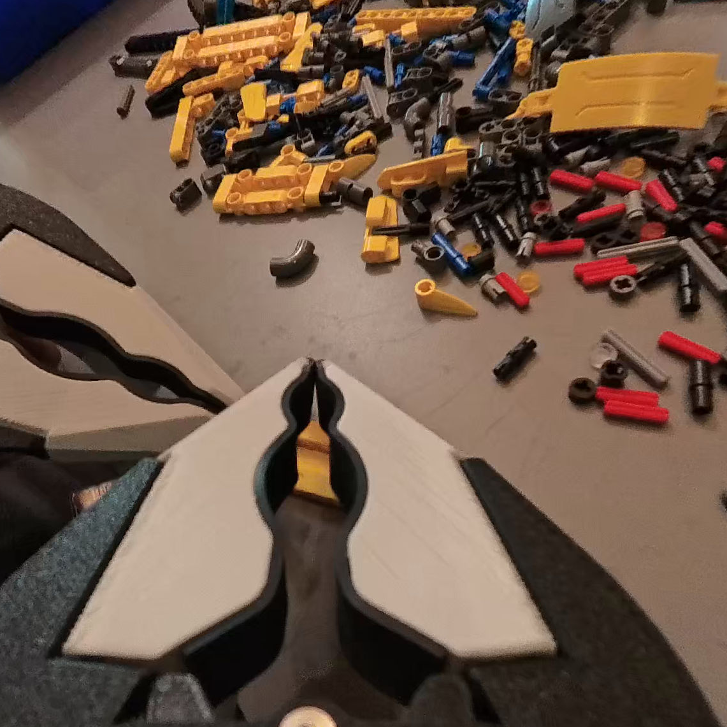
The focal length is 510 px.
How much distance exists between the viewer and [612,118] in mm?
209

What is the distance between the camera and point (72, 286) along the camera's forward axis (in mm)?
157

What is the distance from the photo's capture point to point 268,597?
0.067 m

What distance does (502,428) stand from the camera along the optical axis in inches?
6.43

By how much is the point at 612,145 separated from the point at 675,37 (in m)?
0.077

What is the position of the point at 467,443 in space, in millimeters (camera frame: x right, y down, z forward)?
(32, 27, 163)

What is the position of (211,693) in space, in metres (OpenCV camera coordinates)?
(-0.021, 0.045, 0.064)

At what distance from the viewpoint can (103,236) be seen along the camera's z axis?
276 millimetres

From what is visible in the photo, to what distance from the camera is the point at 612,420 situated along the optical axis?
0.515ft

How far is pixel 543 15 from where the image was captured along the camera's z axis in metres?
0.257

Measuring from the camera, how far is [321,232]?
235 mm

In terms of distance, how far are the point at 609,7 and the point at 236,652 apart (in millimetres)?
305

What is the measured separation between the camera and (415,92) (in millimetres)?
259

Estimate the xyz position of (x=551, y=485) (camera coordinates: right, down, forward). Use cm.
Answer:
(5.3, 3.6, 15.0)
